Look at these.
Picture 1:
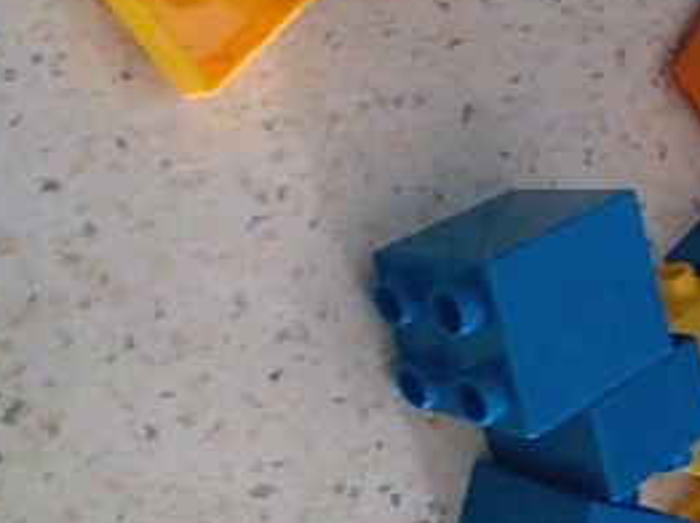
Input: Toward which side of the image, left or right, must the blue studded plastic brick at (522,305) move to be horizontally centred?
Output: left
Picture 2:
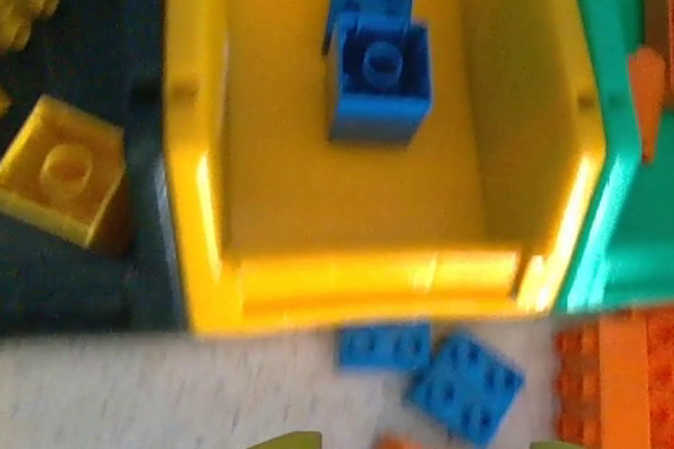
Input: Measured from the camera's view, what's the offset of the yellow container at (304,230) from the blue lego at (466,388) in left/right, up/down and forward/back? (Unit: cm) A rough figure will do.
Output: left 6 / up 6 / forward 1
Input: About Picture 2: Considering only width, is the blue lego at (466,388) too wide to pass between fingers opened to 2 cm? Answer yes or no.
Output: yes
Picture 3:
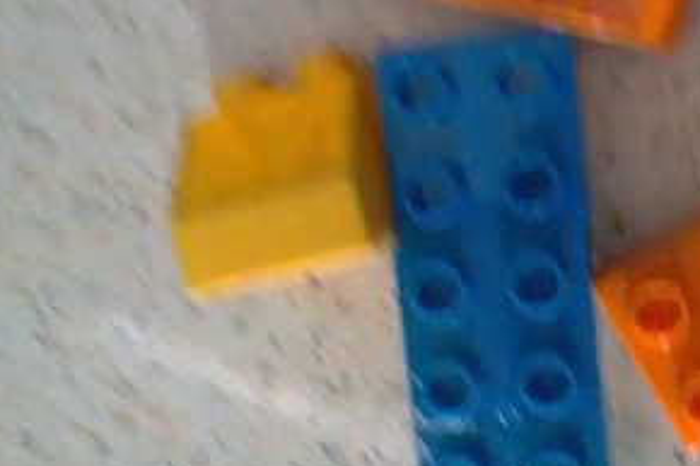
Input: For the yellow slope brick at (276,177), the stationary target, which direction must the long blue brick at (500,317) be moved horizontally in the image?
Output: left
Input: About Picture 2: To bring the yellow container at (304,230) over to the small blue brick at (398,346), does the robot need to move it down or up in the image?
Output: down
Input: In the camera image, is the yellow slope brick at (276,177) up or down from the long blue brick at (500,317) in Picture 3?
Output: up
